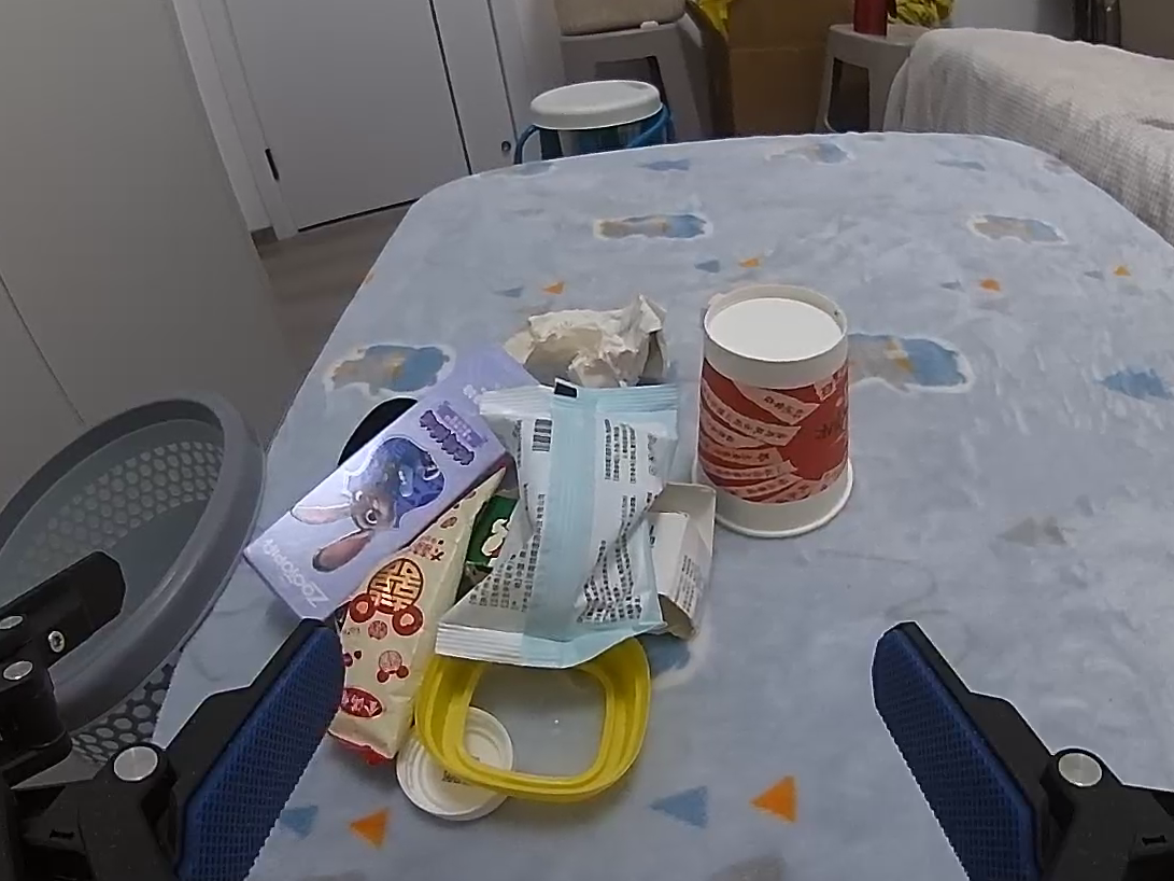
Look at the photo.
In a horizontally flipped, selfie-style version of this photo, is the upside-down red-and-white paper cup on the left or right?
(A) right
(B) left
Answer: B
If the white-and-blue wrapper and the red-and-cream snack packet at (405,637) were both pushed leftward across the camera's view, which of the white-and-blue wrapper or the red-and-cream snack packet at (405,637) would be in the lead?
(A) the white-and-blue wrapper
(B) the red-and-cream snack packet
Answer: B
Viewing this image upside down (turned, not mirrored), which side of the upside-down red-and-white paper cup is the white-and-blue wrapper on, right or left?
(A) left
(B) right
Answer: B
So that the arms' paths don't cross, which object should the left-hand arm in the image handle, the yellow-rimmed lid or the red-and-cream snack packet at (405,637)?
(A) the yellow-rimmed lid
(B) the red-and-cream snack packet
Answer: B
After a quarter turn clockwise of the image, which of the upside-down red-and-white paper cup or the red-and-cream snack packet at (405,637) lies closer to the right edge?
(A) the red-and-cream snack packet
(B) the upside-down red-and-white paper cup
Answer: B
